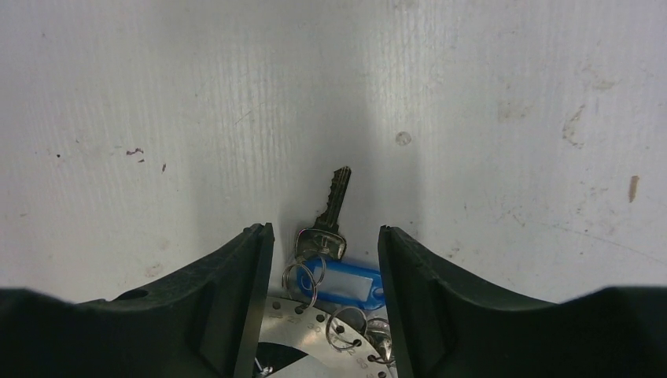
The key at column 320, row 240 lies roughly 2.1 cm from the fingertips.
